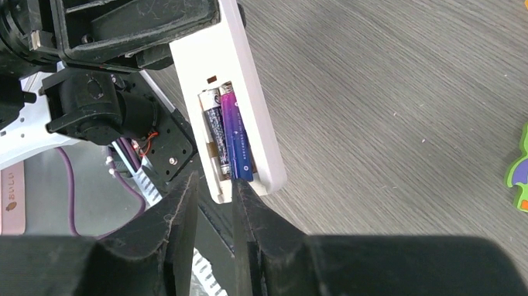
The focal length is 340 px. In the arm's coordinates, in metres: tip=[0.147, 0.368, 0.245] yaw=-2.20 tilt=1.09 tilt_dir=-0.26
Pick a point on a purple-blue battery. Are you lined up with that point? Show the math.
Purple-blue battery: at (233, 123)
Where the gripper would land if lowered straight down: (345, 180)
Offset right in the picture ≈ 0.005 m (measured parallel to the ground, though from here the point appears left of the landing spot)
Offset up in the picture ≈ 0.029 m
Picture right, in the arm's axes = (cos(yaw), sin(yaw)) = (cos(-2.20), sin(-2.20)) = (-0.589, -0.808)
Picture up, in the arm's axes = (-sin(yaw), cos(yaw)) = (0.808, -0.589)
Move = offset right · picture right + offset up · picture up = 0.005 · (-0.589, -0.808) + 0.029 · (0.808, -0.589) = (0.020, -0.021) m
Goal = tip + move = (0.147, 0.368) + (0.020, -0.021) = (0.167, 0.347) m
Length of the move = √(0.020² + (-0.021)²) = 0.029 m
Lined up (within 0.02 m)? 0.029 ≥ 0.02, so no
